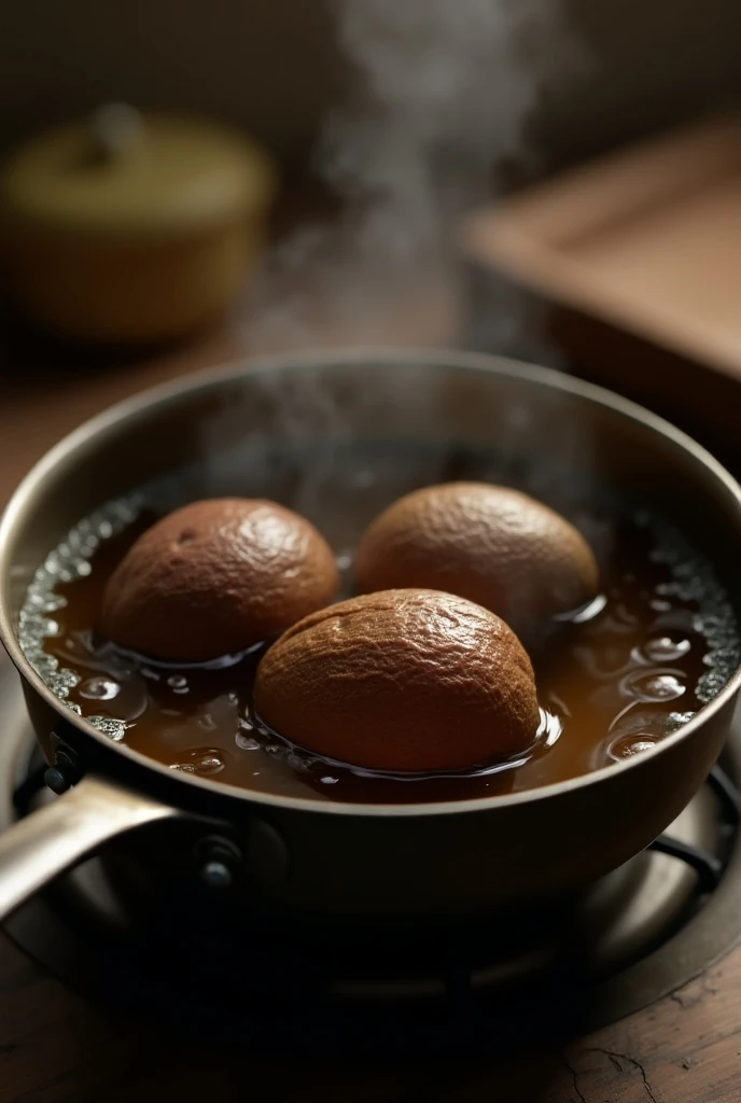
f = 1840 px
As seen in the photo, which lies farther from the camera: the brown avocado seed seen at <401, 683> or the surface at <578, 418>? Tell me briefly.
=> It's the surface at <578, 418>.
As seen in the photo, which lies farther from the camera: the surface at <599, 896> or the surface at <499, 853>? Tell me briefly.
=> It's the surface at <599, 896>.
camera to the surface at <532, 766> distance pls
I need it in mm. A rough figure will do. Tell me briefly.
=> 367 mm, roughly.
